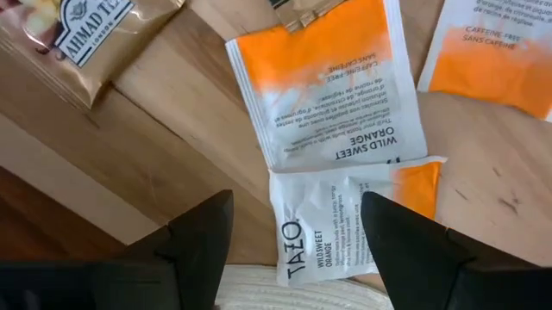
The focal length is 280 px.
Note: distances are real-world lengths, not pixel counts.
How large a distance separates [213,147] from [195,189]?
0.90 inches

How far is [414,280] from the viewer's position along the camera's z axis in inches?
2.91

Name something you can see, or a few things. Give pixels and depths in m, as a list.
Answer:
- wood bench (191, 120): 0.121 m

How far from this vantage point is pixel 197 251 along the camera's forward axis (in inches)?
2.69

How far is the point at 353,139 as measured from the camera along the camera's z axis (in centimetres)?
12.3

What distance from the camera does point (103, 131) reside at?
0.400 feet

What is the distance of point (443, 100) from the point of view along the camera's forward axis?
0.392 ft

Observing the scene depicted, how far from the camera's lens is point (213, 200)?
0.094m

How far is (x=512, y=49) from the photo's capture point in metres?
0.109

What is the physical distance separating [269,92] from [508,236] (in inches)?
5.59

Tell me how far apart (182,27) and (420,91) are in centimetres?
10.1

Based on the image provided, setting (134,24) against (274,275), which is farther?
(274,275)

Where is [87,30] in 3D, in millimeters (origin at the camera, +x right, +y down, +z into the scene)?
(-74, -49, 107)

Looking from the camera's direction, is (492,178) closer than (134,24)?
No

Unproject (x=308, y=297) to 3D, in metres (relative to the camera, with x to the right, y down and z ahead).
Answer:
(0.017, 0.077, 0.151)

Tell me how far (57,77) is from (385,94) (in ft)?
0.444

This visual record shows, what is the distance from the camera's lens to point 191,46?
11.2 cm
